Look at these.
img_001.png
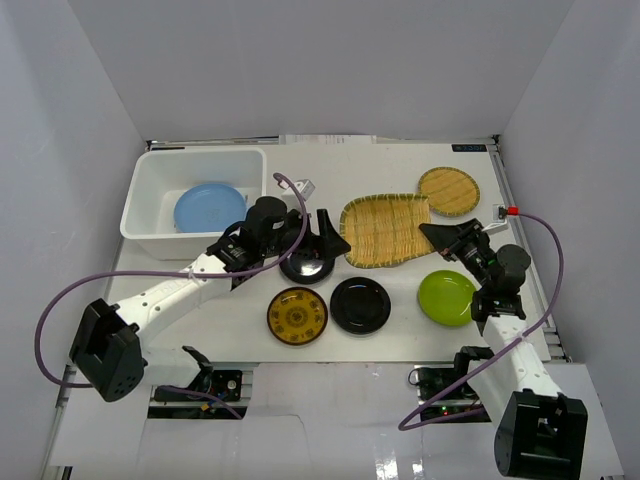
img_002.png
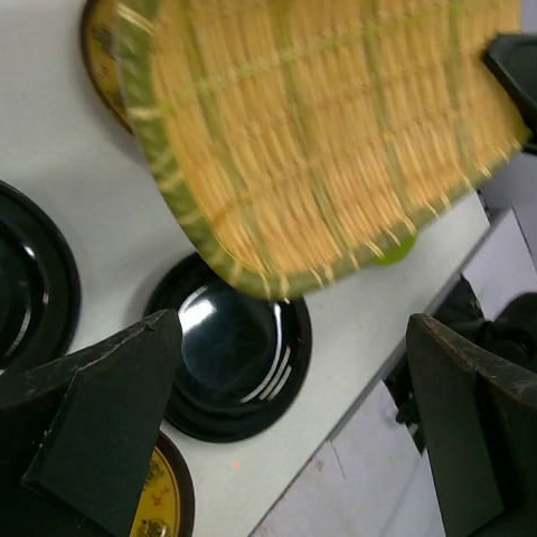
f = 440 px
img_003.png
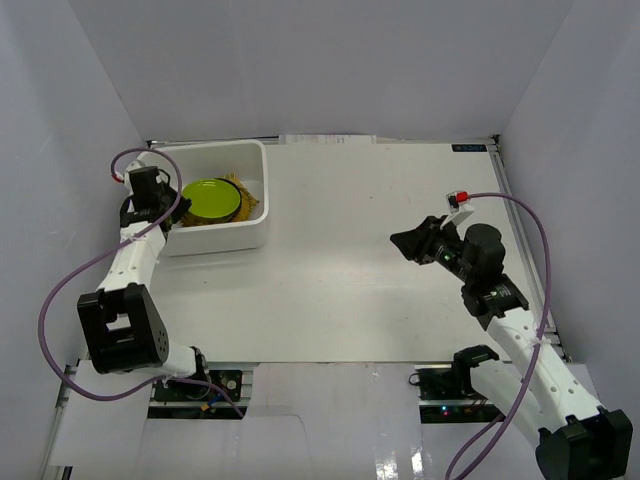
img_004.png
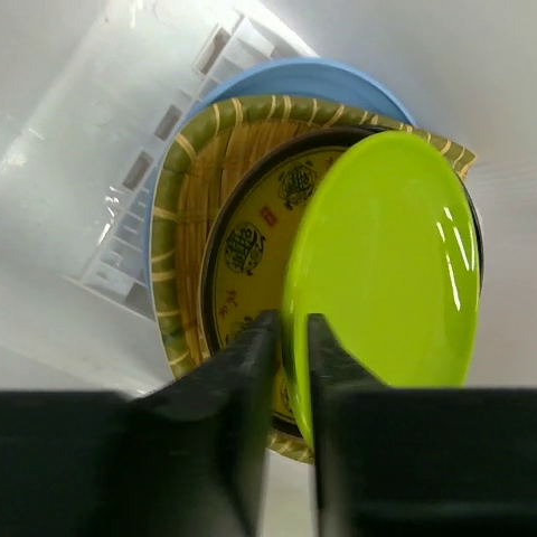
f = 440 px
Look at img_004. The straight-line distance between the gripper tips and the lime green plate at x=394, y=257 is 72 mm.
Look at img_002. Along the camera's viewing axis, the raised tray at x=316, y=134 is 221 mm out.
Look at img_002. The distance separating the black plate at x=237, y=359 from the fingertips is 213 mm.
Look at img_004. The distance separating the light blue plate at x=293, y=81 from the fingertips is 137 mm.
